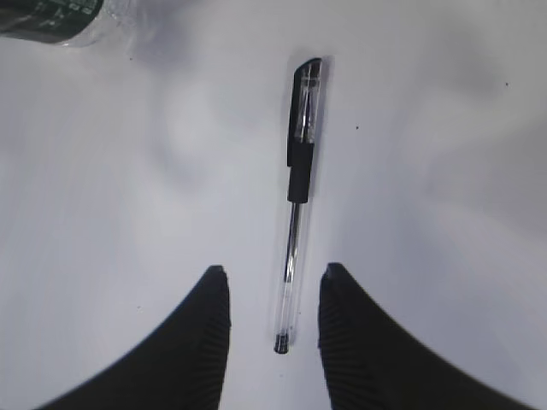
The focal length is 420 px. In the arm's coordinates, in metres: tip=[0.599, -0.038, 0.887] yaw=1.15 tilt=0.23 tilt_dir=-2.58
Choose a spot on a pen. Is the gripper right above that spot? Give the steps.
Pen: pixel (299, 171)
Where the gripper would land: (301, 188)
Error right in the picture ≈ -0.001 m
Error up in the picture ≈ 0.009 m
Picture right, in the arm's axes = (cos(yaw), sin(yaw)) = (cos(1.15), sin(1.15)) = (0.408, 0.913)
Picture up, in the arm's axes = (-sin(yaw), cos(yaw)) = (-0.913, 0.408)
Move = error right · picture right + error up · picture up = -0.001 · (0.408, 0.913) + 0.009 · (-0.913, 0.408) = (-0.009, 0.003) m
New position = tip + move = (0.599, -0.038) + (-0.009, 0.003) = (0.590, -0.035) m
Distance to move = √((-0.009)² + 0.003²) = 0.009 m
Lined up (within 0.02 m)? 0.009 < 0.02, so yes
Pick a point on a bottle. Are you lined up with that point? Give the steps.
Bottle: pixel (51, 17)
Where the gripper would land: (301, 188)
Error right in the picture ≈ -0.098 m
Error up in the picture ≈ 0.075 m
Picture right, in the arm's axes = (cos(yaw), sin(yaw)) = (cos(1.15), sin(1.15)) = (0.408, 0.913)
Picture up, in the arm's axes = (-sin(yaw), cos(yaw)) = (-0.913, 0.408)
Move = error right · picture right + error up · picture up = -0.098 · (0.408, 0.913) + 0.075 · (-0.913, 0.408) = (-0.108, -0.059) m
New position = tip + move = (0.599, -0.038) + (-0.108, -0.059) = (0.491, -0.097) m
Distance to move = √((-0.108)² + (-0.059)²) = 0.123 m
Lined up (within 0.02 m)? 0.123 ≥ 0.02, so no
